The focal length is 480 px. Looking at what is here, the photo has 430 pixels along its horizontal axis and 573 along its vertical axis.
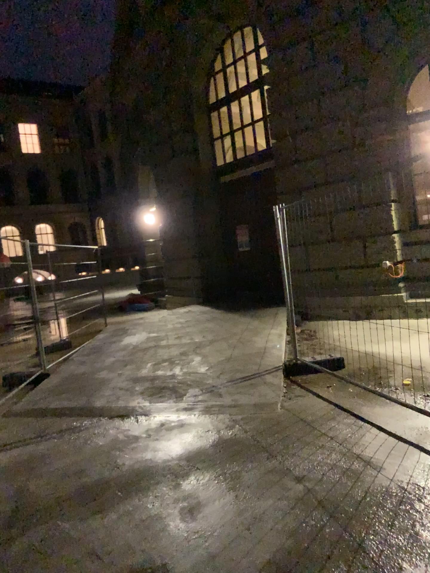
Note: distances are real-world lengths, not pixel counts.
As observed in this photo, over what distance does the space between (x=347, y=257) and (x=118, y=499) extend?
2.68 m

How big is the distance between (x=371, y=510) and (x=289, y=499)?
445 millimetres

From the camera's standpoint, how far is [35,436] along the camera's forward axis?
420 cm

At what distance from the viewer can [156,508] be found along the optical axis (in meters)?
2.74

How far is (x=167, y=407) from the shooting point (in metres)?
4.58

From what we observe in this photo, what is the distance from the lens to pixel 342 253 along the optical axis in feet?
14.1

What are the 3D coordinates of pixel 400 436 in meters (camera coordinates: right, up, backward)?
(1.32, -1.11, -3.39)

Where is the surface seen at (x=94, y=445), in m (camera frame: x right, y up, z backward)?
(-0.96, -1.33, -3.84)

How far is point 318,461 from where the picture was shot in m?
3.12

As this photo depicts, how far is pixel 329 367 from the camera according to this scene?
180 inches

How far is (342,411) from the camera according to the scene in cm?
400

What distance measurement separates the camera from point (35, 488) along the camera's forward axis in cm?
318

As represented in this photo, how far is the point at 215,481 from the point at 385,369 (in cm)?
174

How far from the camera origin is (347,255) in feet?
13.9

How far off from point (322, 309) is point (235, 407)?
1.31 metres

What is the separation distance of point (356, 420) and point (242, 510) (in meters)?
1.52

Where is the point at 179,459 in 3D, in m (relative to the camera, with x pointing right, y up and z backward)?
(-0.25, -1.26, -3.38)
